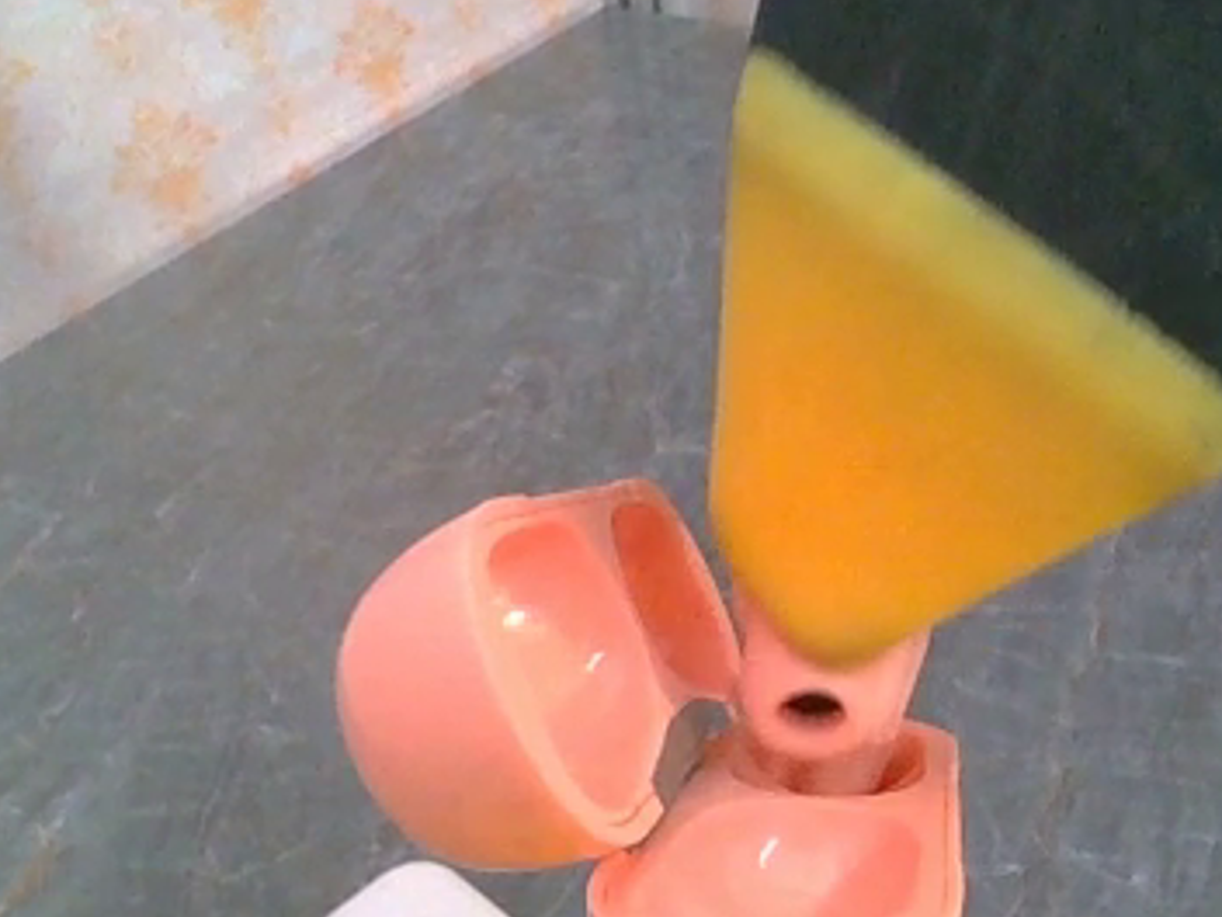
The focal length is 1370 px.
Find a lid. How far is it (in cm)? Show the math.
Location: (525, 658)
Endpoints: (503, 502), (574, 860)
Size in the image = sqrt((574 - 503)**2 + (860 - 502)**2) = 365 px
Real size ~ 2.1 cm
Depth = focal length * real size / size in the image = 1370 * 2.1 / 365 = 7.9 cm
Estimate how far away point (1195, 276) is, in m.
0.068
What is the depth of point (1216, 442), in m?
0.070
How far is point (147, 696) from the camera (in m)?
0.423
